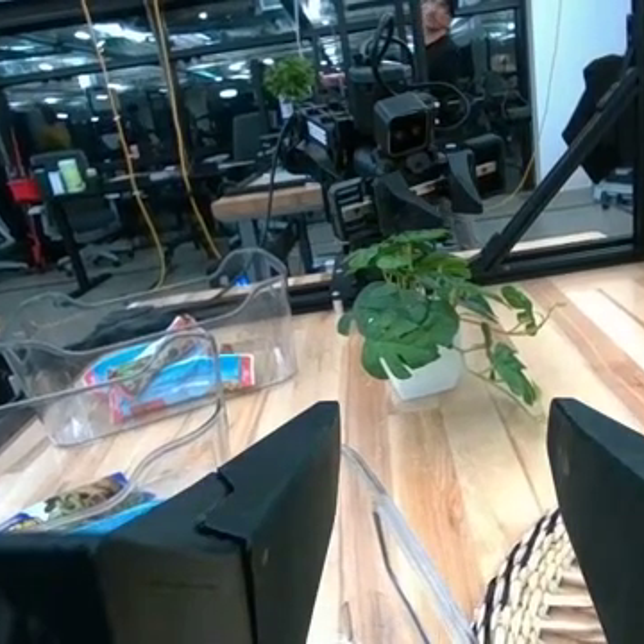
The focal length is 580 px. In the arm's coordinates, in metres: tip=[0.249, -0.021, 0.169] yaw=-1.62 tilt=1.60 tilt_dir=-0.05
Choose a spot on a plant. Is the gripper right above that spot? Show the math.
Plant: pixel (410, 312)
Going straight down, the gripper lands: below the picture
Gap right in the picture: about -0.011 m
Gap up in the picture: about 0.329 m
Picture right, in the arm's axes = (cos(yaw), sin(yaw)) = (cos(-1.62), sin(-1.62)) = (-0.049, -0.999)
Picture up, in the arm's axes = (-sin(yaw), cos(yaw)) = (0.999, -0.049)
Move = gap right * picture right + gap up * picture up = -0.011 * (-0.049, -0.999) + 0.329 * (0.999, -0.049) = (0.329, -0.005) m
Target = tip + move = (0.249, -0.021) + (0.329, -0.005) = (0.578, -0.026) m
Distance to move = sqrt(0.329^2 + (-0.005)^2) = 0.329 m
Lined up (within 0.02 m)? 0.329 >= 0.02, so no
